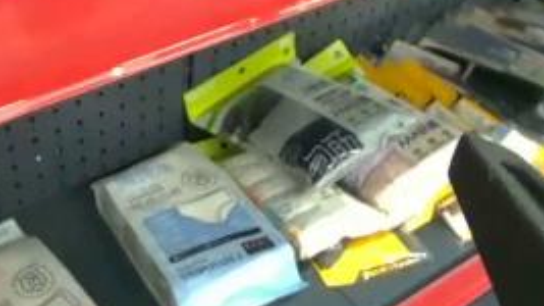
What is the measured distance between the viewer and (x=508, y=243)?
0.405 ft

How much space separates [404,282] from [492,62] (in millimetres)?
335

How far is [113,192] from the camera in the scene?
25.46 inches

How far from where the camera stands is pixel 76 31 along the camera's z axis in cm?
21.0

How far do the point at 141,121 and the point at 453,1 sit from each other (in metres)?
0.48

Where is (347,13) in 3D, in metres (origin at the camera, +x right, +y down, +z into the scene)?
(0.086, -0.168, 0.852)

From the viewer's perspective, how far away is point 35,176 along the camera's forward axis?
0.67m

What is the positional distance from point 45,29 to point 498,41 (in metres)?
0.79

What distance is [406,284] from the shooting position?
65.7 cm

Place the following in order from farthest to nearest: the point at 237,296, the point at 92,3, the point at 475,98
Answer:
the point at 475,98, the point at 237,296, the point at 92,3

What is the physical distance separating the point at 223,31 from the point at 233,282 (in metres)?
0.37

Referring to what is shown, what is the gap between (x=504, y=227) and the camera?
0.12 meters

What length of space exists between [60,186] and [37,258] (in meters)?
0.14

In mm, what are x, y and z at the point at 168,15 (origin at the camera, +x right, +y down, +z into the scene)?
(-36, -47, 230)

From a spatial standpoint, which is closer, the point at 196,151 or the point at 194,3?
the point at 194,3

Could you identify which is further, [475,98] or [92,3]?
[475,98]

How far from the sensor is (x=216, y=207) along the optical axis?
643mm

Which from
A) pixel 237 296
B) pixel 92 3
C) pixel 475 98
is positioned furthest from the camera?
pixel 475 98

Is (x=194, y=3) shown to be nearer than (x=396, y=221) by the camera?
Yes

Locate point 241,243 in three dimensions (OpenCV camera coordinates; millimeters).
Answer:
(-29, 82, 609)

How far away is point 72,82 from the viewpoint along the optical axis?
212 millimetres

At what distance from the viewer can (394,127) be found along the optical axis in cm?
69.2

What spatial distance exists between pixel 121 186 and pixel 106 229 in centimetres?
4.6
